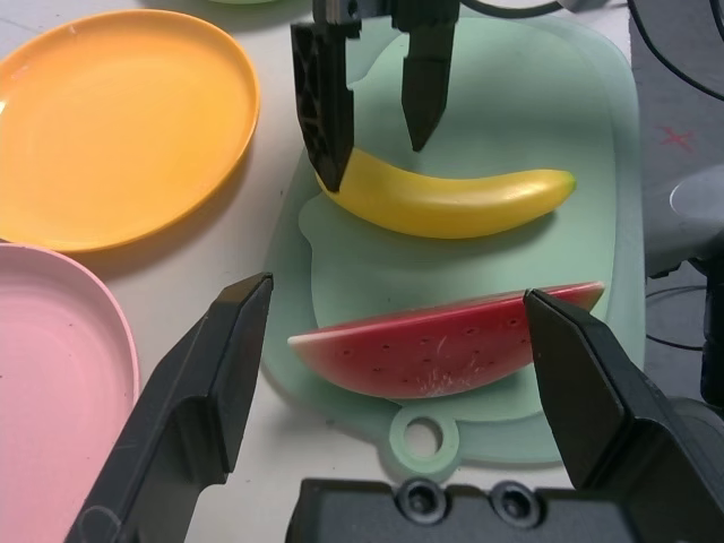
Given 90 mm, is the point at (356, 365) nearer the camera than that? No
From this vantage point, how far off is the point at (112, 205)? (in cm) Roughly 27.1 cm
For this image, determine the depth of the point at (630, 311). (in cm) Roughly 23.3 cm
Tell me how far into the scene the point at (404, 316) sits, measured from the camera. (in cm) Roughly 16.9 cm
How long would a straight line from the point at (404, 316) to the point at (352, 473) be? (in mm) Roughly 85 mm
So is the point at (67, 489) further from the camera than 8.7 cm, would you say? Yes
